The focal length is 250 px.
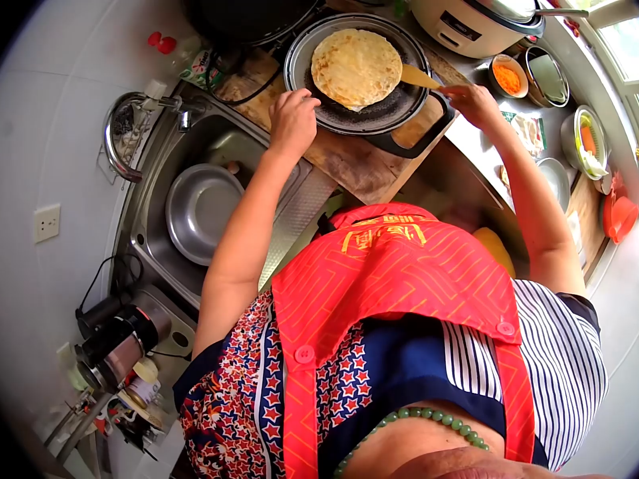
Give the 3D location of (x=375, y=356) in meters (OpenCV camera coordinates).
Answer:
(0.041, 0.087, 0.165)

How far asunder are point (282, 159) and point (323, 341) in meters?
0.275

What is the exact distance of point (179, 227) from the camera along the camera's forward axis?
771mm

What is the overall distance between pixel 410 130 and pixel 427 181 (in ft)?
2.941

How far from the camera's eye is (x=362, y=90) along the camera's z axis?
43.2 cm

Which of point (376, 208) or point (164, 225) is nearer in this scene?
point (376, 208)

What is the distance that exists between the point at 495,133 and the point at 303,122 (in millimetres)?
311

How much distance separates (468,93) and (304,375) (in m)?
0.460

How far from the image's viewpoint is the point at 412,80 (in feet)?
1.304

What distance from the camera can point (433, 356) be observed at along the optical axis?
0.148 m

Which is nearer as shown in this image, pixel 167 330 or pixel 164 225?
pixel 167 330

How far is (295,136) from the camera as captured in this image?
357 millimetres

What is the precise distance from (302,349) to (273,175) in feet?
0.857

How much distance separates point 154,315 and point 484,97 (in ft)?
3.150

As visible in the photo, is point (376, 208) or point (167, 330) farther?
point (167, 330)

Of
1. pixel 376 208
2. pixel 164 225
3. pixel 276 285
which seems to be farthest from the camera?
pixel 164 225

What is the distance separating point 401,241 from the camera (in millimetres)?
216

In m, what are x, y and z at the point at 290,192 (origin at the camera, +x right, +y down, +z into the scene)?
(-0.068, -0.110, 0.573)

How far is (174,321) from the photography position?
65.4 centimetres

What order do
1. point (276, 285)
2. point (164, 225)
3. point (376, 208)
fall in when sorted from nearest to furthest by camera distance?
point (276, 285) < point (376, 208) < point (164, 225)

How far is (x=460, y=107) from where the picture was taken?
33.5 centimetres

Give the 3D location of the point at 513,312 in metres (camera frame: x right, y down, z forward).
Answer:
(0.167, 0.064, 0.156)

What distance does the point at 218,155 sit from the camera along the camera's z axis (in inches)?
29.94
